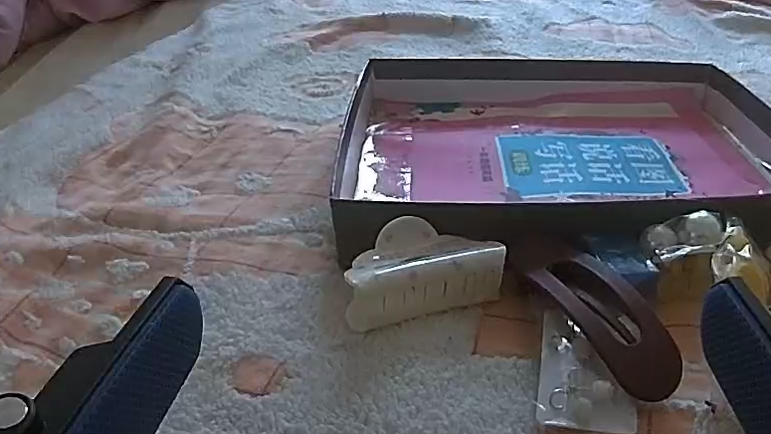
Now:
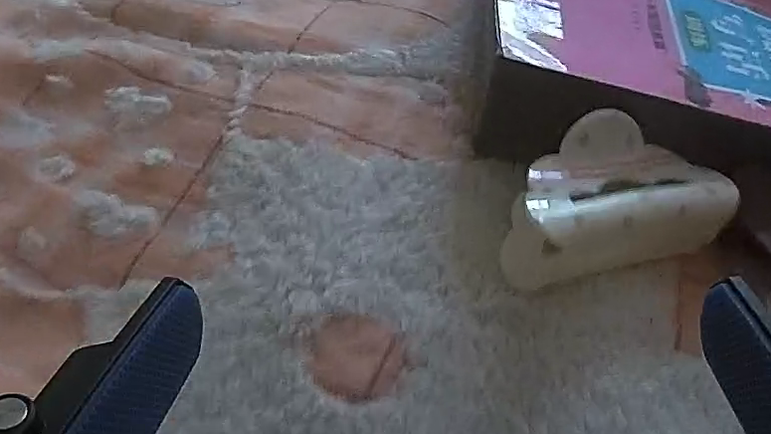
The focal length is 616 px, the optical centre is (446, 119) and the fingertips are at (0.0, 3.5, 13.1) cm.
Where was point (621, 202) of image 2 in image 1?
[406, 267]
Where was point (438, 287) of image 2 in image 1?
[308, 336]
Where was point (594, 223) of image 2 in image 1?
[387, 280]
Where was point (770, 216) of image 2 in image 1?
[541, 261]
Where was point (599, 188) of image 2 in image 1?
[395, 262]
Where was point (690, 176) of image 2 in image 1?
[470, 247]
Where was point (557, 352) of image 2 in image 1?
[380, 360]
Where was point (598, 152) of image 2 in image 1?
[401, 244]
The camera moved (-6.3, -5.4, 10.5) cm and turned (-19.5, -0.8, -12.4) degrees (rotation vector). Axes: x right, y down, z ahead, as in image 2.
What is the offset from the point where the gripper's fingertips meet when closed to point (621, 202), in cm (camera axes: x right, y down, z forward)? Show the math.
Same point in image 1: (406, 267)
Lens distortion: small
Corrected for the turn = (406, 267) rotated by (19.5, 0.8, 12.4) degrees = (408, 45)
Shift in x = 408 - 621 = -213 px
Pixels from centre = 408 - 446 = -38 px
Depth = (focal length × move right - pixels from centre × move ahead) / shift = (616 × (-6.3) - (-38) × 10.5) / (-213) = (-3880.8 - (-399)) / (-213) = -3481.8 / (-213) = 16.3 cm
Right of the camera ≈ 4.8 cm
Down from the camera ≈ 2.3 cm
From the fingertips = (right, down, depth) - fingertips = (4.8, 2.3, 16.3) - (0.0, 3.5, 13.1) = (4.8, -1.2, 3.2) cm
Is that point where the fingertips would close? no
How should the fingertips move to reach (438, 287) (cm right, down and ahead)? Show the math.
Same point in image 1: (308, 336)
Lens distortion: significant, but it mostly cancels in the depth
Corrected for the turn = (308, 336) rotated by (19.5, 0.8, 12.4) degrees = (305, 88)
Shift in y = 88 - 287 = -199 px
Pixels from centre = 88 - 119 = -31 px
Depth = (focal length × move down - pixels from centre × move ahead) / shift = (616 × (-5.4) - (-31) × 10.5) / (-199) = (-3326.4 - (-325.5)) / (-199) = -3000.9 / (-199) = 15.1 cm
Right of the camera = (x - centre x) × depth / focal length = (438 - 446) × 15.1 / 616 = -0.2 cm
Down from the camera = (y - centre y) × depth / focal length = (287 - 119) × 15.1 / 616 = 4.1 cm
From the fingertips = (right, down, depth) - fingertips = (-0.2, 4.1, 15.1) - (0.0, 3.5, 13.1) = (-0.2, 0.6, 2.0) cm
Is that point where the fingertips would close? no
